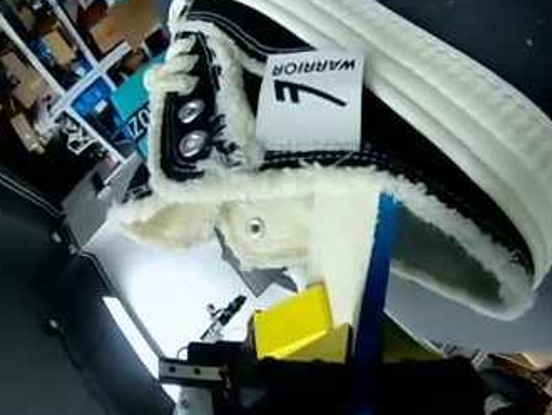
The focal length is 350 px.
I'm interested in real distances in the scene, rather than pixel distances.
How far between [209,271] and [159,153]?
349.7 cm

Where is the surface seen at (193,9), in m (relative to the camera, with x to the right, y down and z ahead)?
(-0.048, -0.099, 0.158)

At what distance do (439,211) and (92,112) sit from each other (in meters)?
3.727

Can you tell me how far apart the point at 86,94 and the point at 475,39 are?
11.038 feet

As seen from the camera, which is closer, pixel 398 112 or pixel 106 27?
pixel 398 112

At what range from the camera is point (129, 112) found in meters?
0.548

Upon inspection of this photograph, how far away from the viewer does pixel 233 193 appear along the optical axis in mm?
111

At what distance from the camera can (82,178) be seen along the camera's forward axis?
13.072 ft

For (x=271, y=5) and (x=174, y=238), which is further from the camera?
(x=174, y=238)

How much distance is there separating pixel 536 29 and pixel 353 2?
0.234 ft

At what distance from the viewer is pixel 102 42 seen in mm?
2461

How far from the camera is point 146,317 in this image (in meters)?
3.502

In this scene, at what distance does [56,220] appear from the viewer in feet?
12.476

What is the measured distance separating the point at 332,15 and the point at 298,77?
32 mm

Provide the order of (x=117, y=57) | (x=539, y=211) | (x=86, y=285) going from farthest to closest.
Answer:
(x=86, y=285)
(x=117, y=57)
(x=539, y=211)

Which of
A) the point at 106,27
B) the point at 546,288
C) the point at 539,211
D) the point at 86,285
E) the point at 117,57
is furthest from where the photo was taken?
the point at 86,285

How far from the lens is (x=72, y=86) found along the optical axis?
2.622 meters

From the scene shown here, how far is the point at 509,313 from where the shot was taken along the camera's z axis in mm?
98

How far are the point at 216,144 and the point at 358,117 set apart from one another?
1.92 inches

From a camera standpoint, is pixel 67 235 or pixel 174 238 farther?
pixel 67 235

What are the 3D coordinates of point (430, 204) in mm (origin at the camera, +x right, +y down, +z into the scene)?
(42, 0, 89)

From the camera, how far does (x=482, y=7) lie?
0.078 meters

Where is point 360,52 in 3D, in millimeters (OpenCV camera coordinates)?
(25, -49, 101)
